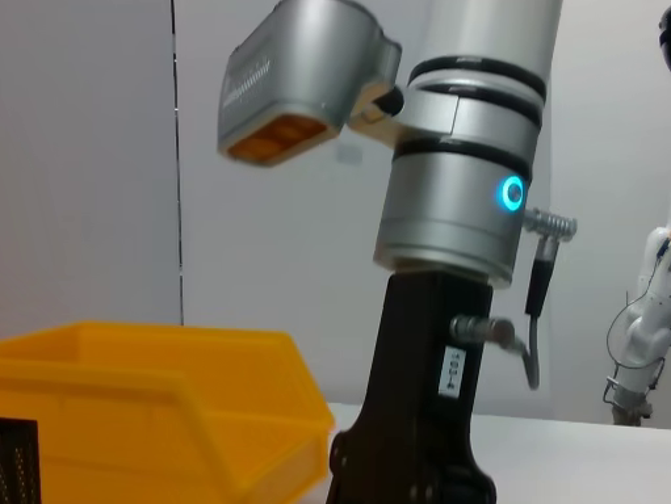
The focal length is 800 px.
the spot at pixel <133, 15> distance from the spot at pixel <349, 251> (centimetres): 32.7
Distance (the spot at pixel <435, 246>, the spot at pixel <661, 327>) (centimetres): 161.1
the spot at pixel <567, 34> vs the spot at pixel <565, 465> nearer camera: spot at pixel <565, 465>
distant one of the spot at pixel <349, 251>, the spot at pixel <435, 246>: spot at pixel <349, 251>
farther from camera (the spot at pixel <611, 478> vs the spot at pixel <133, 15>): spot at pixel <133, 15>
the spot at pixel <661, 327> camera depth (centimetres): 181.6
